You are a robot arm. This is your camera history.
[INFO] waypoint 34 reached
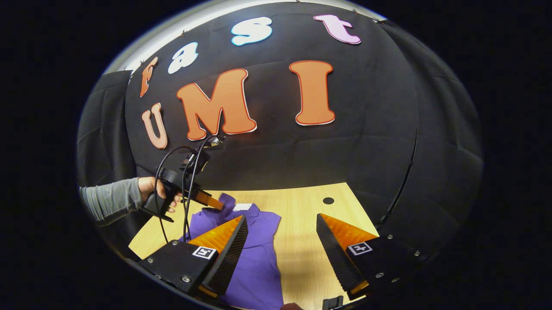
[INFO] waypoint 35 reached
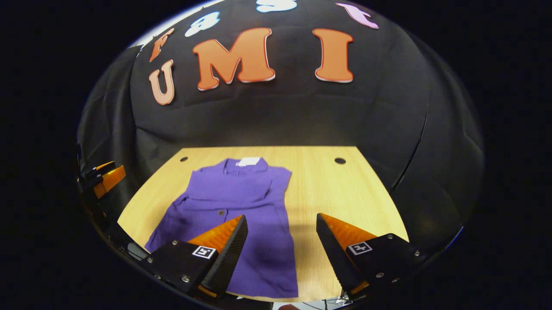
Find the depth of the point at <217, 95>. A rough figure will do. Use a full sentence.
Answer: The estimated depth of the point at <217, 95> from the camera is 53 cm.
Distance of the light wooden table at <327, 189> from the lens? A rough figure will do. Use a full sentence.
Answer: The light wooden table at <327, 189> is at a depth of 43 cm.
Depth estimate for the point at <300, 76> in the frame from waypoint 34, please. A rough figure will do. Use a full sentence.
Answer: The distance from the camera to the point at <300, 76> in the frame from waypoint 34 is 42 cm.
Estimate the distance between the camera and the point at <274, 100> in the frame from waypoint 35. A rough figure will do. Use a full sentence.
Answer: The range from the camera to the point at <274, 100> in the frame from waypoint 35 is 54 cm.
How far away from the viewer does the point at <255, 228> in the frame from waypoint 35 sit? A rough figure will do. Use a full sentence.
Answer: Measured from the camera, the point at <255, 228> in the frame from waypoint 35 is 30 cm away.
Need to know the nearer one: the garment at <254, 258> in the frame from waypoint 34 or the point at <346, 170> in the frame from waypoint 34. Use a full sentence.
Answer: Of the point at <346, 170> in the frame from waypoint 34 and the garment at <254, 258> in the frame from waypoint 34, the one nearer the lens is the garment at <254, 258> in the frame from waypoint 34.
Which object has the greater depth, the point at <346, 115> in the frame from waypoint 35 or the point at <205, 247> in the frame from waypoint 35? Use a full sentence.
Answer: Ranking the point at <346, 115> in the frame from waypoint 35 and the point at <205, 247> in the frame from waypoint 35 by depth, the farther comes out as the point at <346, 115> in the frame from waypoint 35.
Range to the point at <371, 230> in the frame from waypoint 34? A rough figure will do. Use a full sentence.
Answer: In camera coordinates, the point at <371, 230> in the frame from waypoint 34 has a depth of 37 cm.
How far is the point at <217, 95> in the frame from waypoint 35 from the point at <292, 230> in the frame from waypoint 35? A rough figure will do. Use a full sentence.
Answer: The actual distance between the point at <217, 95> in the frame from waypoint 35 and the point at <292, 230> in the frame from waypoint 35 is close to 65 cm.
